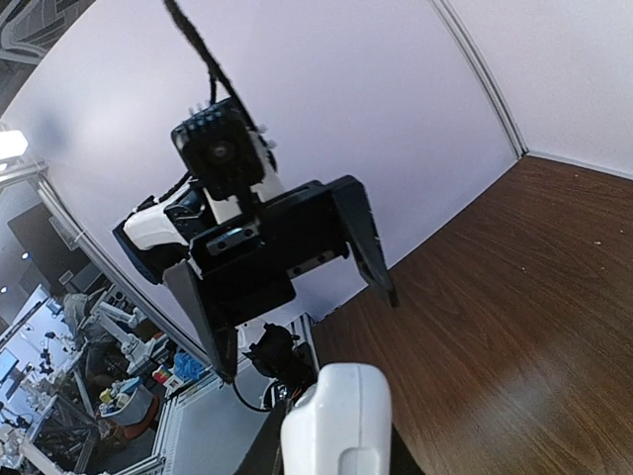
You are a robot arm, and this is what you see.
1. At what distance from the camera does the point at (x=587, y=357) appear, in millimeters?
Approx. 313 mm
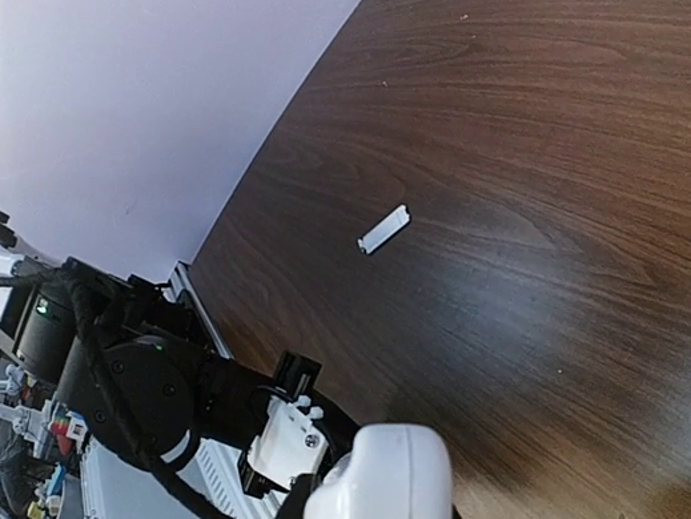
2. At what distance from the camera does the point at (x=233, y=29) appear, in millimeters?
Approx. 753 mm
